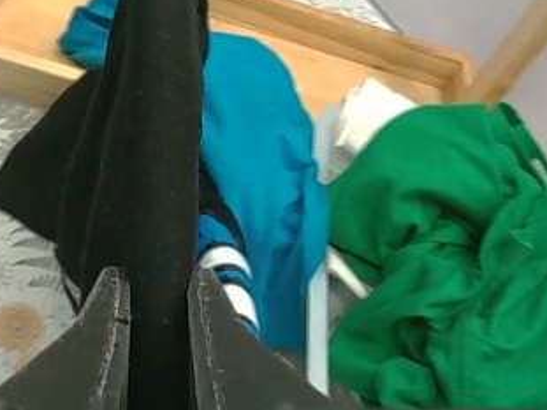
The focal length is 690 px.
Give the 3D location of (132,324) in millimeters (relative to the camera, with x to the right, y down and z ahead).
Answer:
(-26, 22, 128)

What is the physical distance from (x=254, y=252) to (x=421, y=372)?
0.477 ft

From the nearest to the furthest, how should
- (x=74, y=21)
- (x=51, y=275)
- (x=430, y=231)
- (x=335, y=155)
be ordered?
1. (x=430, y=231)
2. (x=51, y=275)
3. (x=335, y=155)
4. (x=74, y=21)

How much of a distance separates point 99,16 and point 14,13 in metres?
0.117

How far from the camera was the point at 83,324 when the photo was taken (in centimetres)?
10.5

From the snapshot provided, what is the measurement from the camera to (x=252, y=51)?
0.593 metres

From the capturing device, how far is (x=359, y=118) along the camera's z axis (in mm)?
623

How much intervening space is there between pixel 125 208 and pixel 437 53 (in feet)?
2.481

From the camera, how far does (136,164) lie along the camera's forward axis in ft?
0.461

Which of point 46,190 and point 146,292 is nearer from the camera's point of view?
point 146,292

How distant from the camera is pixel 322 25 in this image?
82.0 cm

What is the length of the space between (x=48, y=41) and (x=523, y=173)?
18.92 inches

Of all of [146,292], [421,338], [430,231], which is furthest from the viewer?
[430,231]

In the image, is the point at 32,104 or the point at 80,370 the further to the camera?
the point at 32,104

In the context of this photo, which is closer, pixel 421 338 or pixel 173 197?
pixel 173 197

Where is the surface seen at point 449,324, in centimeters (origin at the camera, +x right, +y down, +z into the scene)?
(10.5, 7.2, 44.0)

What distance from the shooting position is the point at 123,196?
5.53 inches

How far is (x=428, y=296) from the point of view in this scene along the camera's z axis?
441 millimetres

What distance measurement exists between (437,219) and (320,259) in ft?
0.278

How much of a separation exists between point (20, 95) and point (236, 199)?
0.271 m

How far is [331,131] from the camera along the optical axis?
0.614m

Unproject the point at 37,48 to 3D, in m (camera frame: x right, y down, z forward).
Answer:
(-0.245, -0.163, 0.691)

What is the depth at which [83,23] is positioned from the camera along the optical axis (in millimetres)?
664
